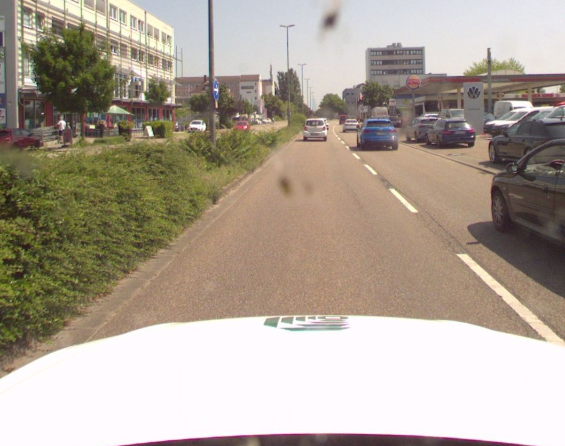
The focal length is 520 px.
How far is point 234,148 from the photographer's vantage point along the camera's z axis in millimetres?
14614

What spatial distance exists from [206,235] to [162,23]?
207 ft

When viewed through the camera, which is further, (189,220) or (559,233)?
(189,220)

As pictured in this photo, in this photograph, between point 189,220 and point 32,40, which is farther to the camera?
point 32,40

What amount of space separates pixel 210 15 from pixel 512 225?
1024 centimetres

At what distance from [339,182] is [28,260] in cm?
1019

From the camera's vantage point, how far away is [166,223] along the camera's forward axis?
6214 millimetres

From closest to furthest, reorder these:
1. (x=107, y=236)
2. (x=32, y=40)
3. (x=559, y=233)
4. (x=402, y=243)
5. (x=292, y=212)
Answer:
1. (x=107, y=236)
2. (x=559, y=233)
3. (x=402, y=243)
4. (x=292, y=212)
5. (x=32, y=40)

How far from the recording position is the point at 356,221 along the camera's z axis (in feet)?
26.6

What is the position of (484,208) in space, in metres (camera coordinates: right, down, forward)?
(3.54, -0.26, 9.03)

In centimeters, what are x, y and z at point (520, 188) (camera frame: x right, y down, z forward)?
(291, -41, 623)

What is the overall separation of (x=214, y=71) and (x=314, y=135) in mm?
20171

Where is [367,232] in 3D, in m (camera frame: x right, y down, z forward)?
(1.18, 0.11, 7.24)

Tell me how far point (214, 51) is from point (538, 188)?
10.3 m

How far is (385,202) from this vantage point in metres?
9.75

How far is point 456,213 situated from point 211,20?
878 cm

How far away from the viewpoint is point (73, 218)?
3.91m

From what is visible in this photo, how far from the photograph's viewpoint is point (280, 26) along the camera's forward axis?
1835 inches

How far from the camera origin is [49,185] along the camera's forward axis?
3.88 meters

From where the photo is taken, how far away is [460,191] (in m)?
11.1

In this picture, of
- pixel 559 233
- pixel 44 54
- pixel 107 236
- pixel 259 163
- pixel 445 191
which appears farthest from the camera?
pixel 44 54

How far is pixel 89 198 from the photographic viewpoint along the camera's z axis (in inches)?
173

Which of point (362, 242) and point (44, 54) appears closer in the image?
point (362, 242)
